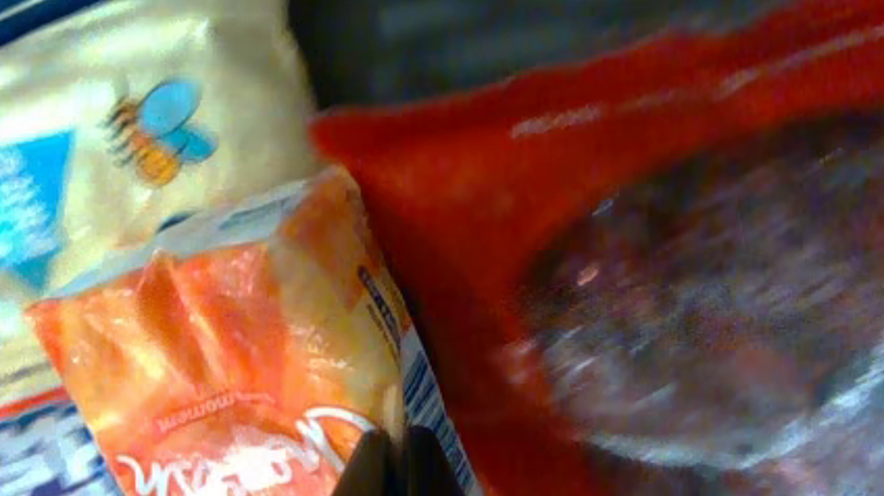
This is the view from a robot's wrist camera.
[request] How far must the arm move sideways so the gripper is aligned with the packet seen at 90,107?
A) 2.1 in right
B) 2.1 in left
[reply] B
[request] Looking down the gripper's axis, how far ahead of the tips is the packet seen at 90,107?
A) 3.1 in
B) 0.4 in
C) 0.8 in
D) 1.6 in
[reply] D
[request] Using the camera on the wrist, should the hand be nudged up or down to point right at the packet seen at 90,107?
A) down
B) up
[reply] B
